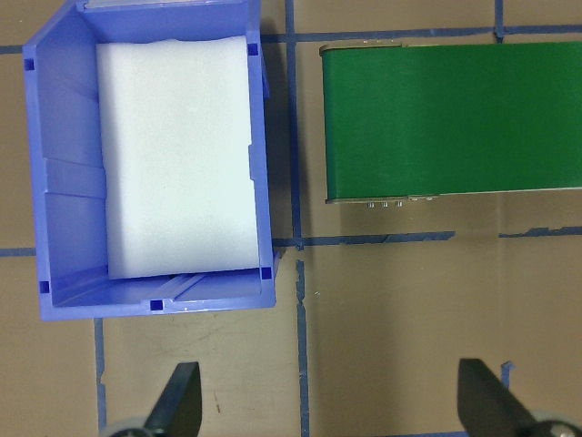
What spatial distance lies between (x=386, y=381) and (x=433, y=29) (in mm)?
412

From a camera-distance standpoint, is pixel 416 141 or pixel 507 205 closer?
pixel 416 141

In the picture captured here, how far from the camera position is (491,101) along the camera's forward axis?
41.9 centimetres

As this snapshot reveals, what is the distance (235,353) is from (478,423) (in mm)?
403

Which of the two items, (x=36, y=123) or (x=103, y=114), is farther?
(x=103, y=114)

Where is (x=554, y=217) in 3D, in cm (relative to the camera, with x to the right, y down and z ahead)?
(30.2, -0.2, 48.8)

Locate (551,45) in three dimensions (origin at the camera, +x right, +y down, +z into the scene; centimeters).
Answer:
(25.6, -17.2, 41.7)

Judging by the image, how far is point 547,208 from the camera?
1.601ft

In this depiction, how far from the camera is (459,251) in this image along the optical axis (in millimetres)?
490

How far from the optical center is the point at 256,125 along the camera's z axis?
1.162 ft

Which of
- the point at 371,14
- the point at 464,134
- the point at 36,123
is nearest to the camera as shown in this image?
the point at 36,123

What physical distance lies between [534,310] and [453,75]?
11.33 inches

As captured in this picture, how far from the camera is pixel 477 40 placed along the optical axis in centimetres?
48.5

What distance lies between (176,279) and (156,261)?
32 millimetres

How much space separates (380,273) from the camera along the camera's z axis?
1.611 ft

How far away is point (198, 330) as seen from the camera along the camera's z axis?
1.622 ft

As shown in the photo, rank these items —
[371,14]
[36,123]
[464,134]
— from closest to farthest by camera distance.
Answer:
[36,123] < [464,134] < [371,14]

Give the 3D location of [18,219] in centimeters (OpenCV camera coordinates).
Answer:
(-32.5, 0.1, 49.4)

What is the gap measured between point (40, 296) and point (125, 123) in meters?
0.20

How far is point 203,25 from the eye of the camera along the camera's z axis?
44.4 cm

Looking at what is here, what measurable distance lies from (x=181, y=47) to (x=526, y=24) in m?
0.39

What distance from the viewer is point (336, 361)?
494mm

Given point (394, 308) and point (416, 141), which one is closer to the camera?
point (416, 141)
